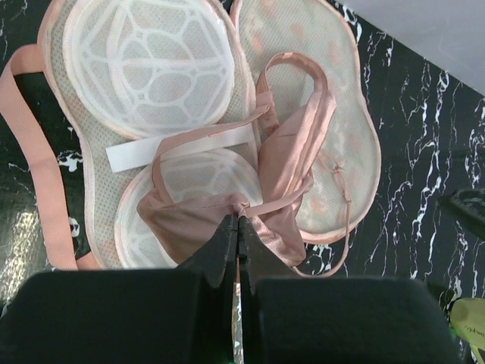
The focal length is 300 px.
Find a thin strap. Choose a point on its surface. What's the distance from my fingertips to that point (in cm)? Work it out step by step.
Where the fingertips would meet: pixel (239, 223), depth: about 14.9 cm
Thin strap: pixel (26, 61), depth: about 23.2 cm
Forward = object depth - fingertip depth = 23.2 - 14.9 = 8.3 cm
Right of the fingertips: about -17.1 cm
Down from the fingertips: about -11.8 cm
Total distance = sqrt(forward^2 + right^2 + down^2) = sqrt(8.3^2 + (-17.1)^2 + (-11.8)^2) = 22.4 cm
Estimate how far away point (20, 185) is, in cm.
23.8
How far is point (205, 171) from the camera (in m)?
0.29
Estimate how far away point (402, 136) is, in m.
0.44
